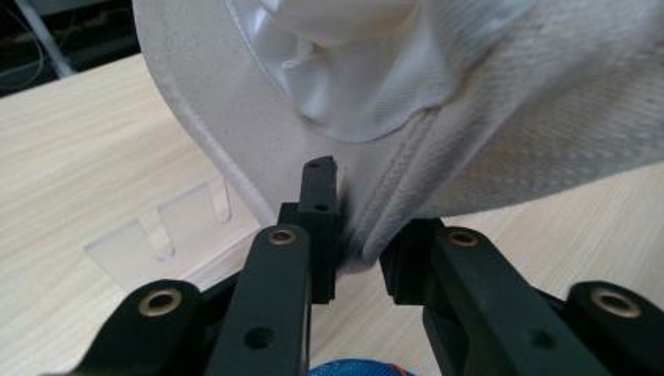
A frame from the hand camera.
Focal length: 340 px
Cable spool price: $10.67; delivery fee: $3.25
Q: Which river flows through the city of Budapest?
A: The Danube
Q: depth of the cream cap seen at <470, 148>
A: Around 6.4 cm
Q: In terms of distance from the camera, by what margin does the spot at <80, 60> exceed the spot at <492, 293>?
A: Around 137.9 cm
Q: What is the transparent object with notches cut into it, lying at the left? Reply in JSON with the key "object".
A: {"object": "clear plastic stand"}
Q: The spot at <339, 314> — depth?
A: Around 20.8 cm
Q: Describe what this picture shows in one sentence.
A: A black two-fingered gripper is holding the edge of a cream fabric item, likely a hat, above a pale wood-grain table.
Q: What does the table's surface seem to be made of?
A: It seems to be made of light-coloured wood or a wood-look laminate.
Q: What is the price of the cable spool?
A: $10.67
